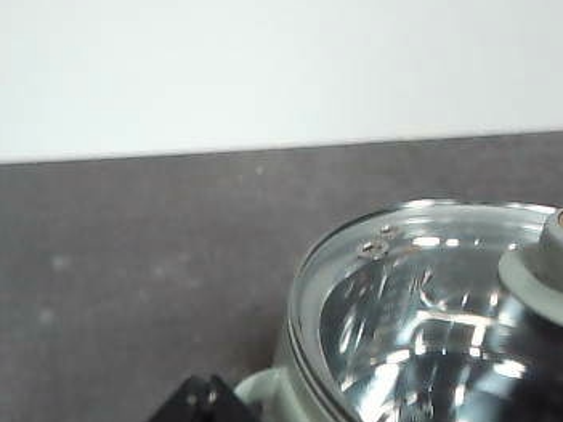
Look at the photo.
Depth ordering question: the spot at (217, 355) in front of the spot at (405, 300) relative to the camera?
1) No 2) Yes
1) No
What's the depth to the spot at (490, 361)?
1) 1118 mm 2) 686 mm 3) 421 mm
3) 421 mm
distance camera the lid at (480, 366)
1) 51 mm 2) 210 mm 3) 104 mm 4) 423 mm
4) 423 mm
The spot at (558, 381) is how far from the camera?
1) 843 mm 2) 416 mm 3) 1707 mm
2) 416 mm
